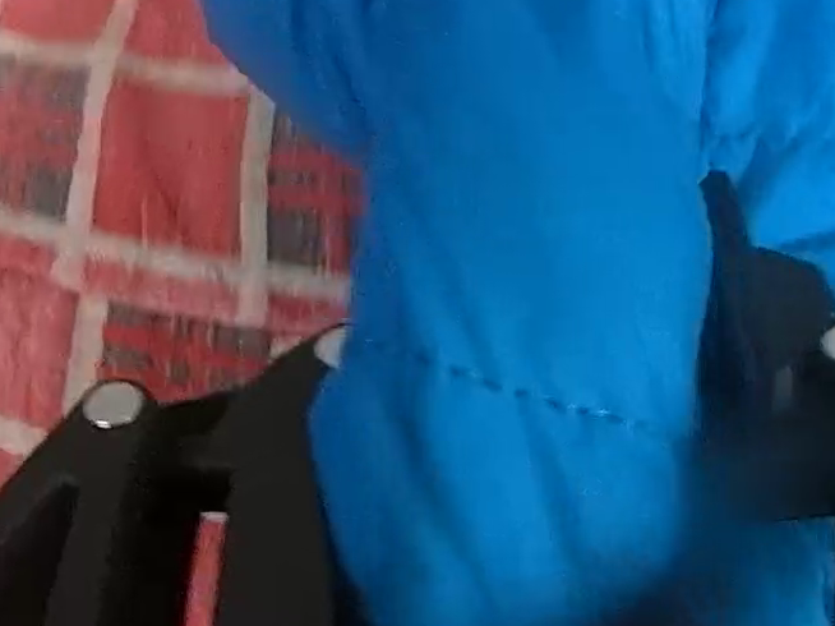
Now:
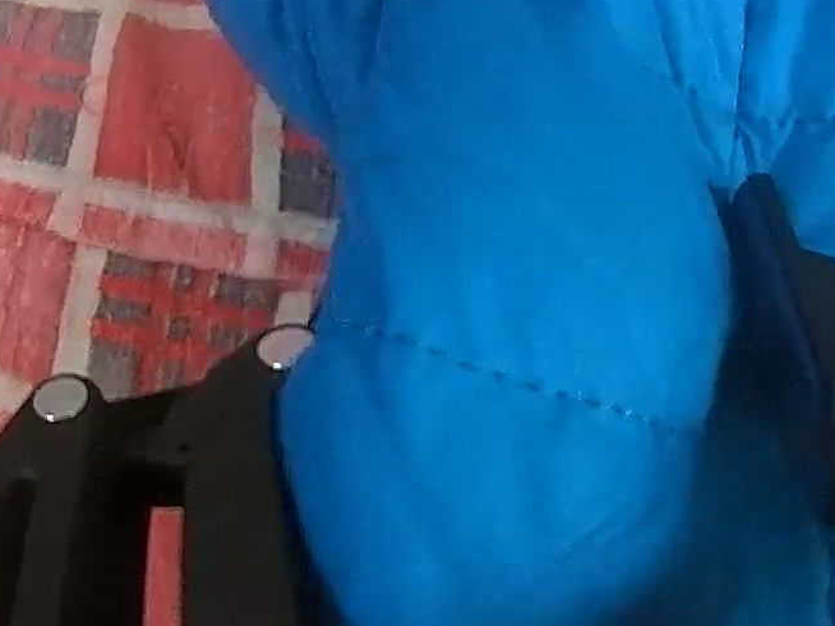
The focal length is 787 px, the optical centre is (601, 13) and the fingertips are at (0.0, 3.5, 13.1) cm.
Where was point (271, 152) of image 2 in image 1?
[258, 205]
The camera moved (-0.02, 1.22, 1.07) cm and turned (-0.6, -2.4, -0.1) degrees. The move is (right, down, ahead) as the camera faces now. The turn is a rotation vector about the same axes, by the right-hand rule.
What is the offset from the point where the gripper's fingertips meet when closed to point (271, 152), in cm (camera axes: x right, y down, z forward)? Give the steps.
Match in image 1: (258, 205)
Lens distortion: too large to triangulate
Depth ≈ 15.4 cm
Right of the camera ≈ -7.0 cm
Down from the camera ≈ 2.9 cm
From the fingertips = (right, down, depth) - fingertips = (-7.0, 2.9, 15.4) - (0.0, 3.5, 13.1) = (-7.0, -0.6, 2.3) cm
Between the fingers? no
